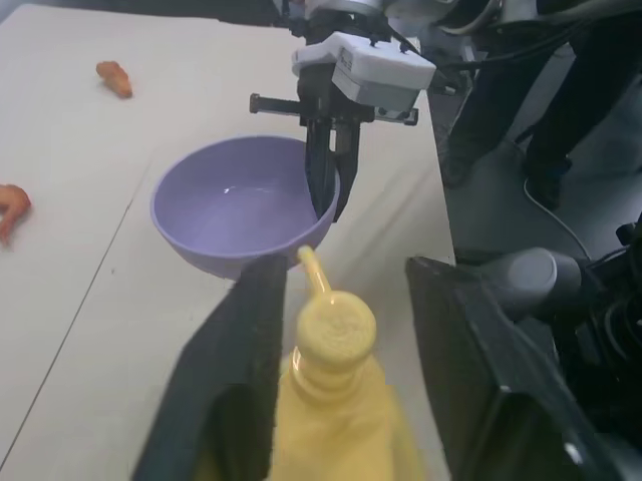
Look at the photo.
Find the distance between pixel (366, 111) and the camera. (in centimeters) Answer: 25.6 centimeters.
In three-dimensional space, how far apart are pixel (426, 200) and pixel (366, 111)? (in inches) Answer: 9.5 inches.
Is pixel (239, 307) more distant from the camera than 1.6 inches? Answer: Yes.
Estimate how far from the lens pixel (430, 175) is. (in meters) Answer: 0.499 meters.
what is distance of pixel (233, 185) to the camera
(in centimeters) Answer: 31.9 centimeters.
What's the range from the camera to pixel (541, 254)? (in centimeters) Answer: 50.4 centimeters.
